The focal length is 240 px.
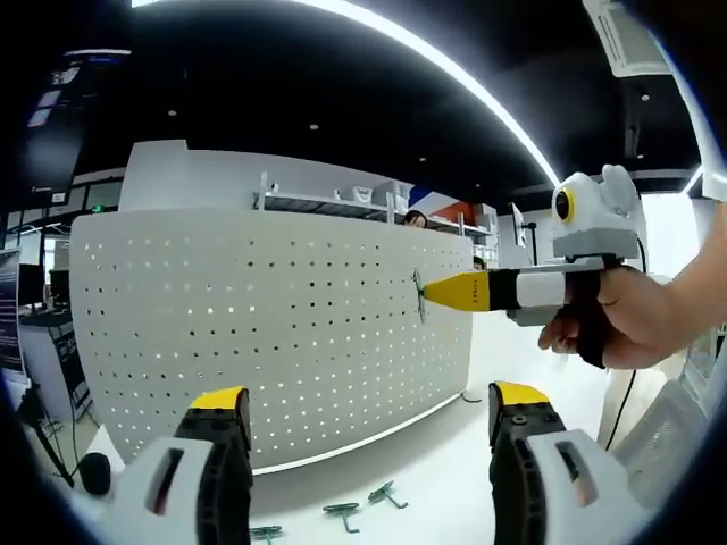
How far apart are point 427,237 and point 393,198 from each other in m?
2.62

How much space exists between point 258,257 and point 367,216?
2.93m

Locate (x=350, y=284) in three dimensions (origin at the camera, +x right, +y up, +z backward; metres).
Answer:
(-0.023, -0.010, -0.329)

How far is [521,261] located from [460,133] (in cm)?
338.7

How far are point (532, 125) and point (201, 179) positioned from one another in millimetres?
4063

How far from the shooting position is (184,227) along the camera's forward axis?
8.17 inches

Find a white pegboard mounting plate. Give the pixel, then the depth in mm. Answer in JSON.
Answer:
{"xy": [273, 328], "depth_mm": 270}

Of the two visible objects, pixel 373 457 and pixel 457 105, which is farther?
pixel 457 105

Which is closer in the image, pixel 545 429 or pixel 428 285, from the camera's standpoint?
pixel 545 429

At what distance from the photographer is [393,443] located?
1.126 ft

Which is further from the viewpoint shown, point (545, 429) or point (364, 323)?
point (364, 323)

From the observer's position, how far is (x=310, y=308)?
0.30m

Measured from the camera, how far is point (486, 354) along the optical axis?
2.453 feet

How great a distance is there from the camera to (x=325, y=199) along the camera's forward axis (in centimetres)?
242.0

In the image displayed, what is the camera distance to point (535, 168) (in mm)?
3138

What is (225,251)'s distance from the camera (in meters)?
0.24

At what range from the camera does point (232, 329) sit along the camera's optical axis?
0.794 feet

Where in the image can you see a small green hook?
[419,298]

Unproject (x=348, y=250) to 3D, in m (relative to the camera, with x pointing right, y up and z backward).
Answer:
(-0.026, 0.036, -0.327)
